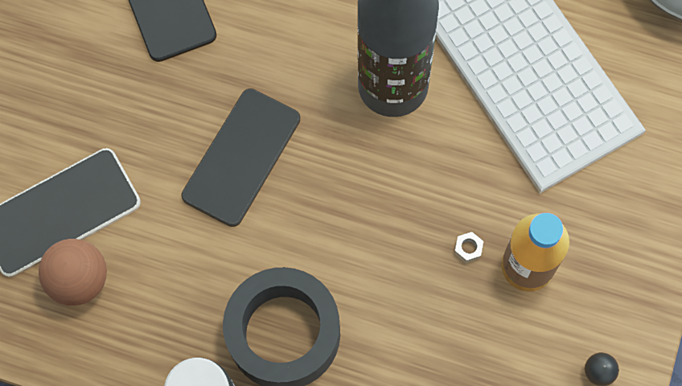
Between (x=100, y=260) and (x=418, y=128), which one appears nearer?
(x=100, y=260)

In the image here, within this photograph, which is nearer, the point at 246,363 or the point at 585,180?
the point at 246,363

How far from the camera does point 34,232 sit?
1.27 metres

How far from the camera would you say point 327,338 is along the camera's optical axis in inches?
46.80

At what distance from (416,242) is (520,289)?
0.12 metres

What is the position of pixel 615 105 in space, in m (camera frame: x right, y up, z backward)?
(0.288, 0.091, -1.292)

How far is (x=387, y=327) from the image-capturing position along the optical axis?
1240 millimetres

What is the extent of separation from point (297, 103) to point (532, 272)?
0.32 metres

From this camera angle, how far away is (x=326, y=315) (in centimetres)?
119.6

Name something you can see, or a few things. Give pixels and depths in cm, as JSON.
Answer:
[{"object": "nut", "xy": [474, 241], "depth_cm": 125.7}]

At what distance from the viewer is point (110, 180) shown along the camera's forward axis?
1.28 meters

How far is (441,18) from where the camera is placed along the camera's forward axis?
1.33 meters

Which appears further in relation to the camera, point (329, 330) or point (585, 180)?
point (585, 180)

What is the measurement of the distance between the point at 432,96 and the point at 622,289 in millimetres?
284

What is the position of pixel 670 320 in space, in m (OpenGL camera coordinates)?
(0.331, -0.128, -1.238)

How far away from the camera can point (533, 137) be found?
1283 mm

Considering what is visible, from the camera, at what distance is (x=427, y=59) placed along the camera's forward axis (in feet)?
3.96

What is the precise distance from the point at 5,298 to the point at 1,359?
63 mm
